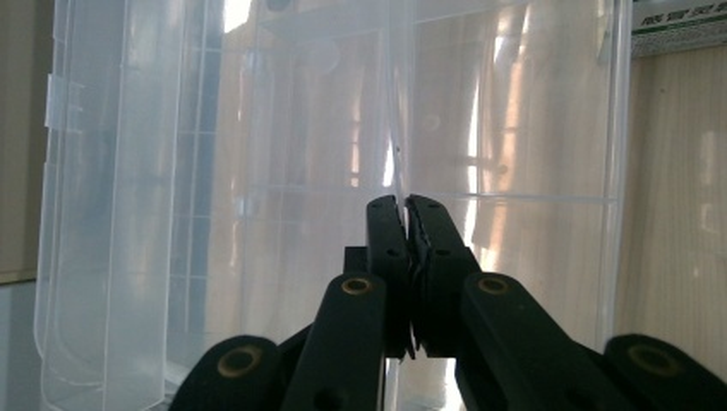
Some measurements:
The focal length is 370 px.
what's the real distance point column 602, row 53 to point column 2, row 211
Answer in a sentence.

The segment joining point column 602, row 53 and point column 2, row 211 has a length of 1.340 m.

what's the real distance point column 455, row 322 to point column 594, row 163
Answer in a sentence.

The segment joining point column 455, row 322 and point column 594, row 163 has a length of 0.222 m.

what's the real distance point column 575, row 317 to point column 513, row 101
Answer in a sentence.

The segment joining point column 575, row 317 and point column 513, row 101 has a length of 0.158 m.

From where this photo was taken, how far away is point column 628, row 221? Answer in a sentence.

Point column 628, row 221 appears at a camera distance of 0.240 m.

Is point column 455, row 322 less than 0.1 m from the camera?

yes

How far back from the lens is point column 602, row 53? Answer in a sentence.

The depth of point column 602, row 53 is 0.244 m.

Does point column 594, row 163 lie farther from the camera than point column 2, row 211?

no

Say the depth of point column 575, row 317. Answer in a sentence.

The estimated depth of point column 575, row 317 from the camera is 0.256 m.

